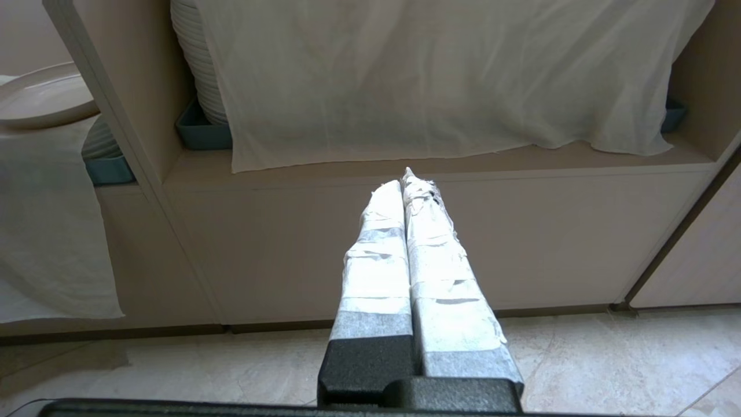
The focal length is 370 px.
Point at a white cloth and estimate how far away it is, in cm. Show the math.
Position in the image: (363, 80)
Opposite edges: (219, 86), (667, 86)
Size in pixels = 667 - 219 = 448 px
Real size ~ 62.4 cm
Depth = focal length * real size / size in pixels = 370 * 62.4 / 448 = 51.5 cm
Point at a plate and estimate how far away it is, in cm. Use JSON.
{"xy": [47, 100], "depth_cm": 55.0}
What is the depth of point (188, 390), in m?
0.703
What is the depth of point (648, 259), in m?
0.665
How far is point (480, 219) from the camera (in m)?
0.580
